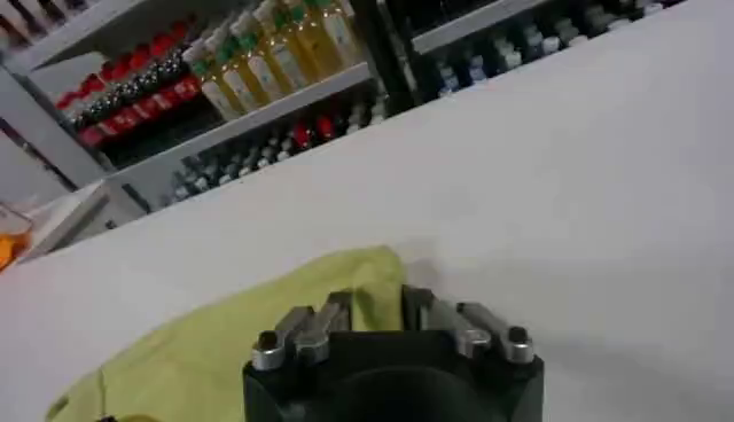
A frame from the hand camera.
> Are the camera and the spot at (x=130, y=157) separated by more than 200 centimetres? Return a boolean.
false
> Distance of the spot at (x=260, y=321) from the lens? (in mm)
277 millimetres
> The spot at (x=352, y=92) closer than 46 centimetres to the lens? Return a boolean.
false
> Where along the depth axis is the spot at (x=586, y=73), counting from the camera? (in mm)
336 millimetres
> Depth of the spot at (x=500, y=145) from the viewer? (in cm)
31.4 centimetres
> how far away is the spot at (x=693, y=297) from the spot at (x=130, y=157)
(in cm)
130.3 centimetres
